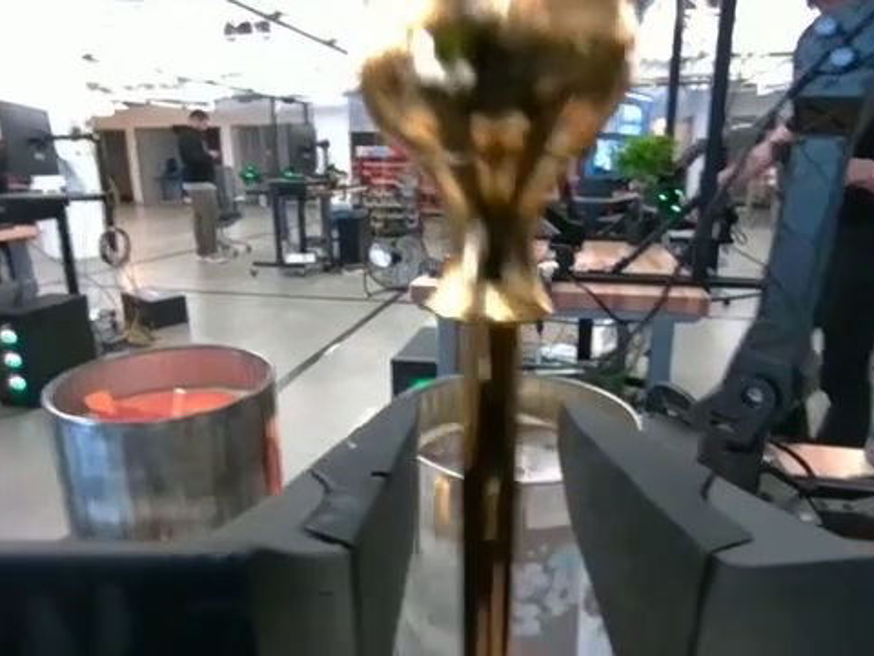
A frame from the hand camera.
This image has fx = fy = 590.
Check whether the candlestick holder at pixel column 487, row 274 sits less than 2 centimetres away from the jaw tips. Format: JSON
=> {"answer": false}
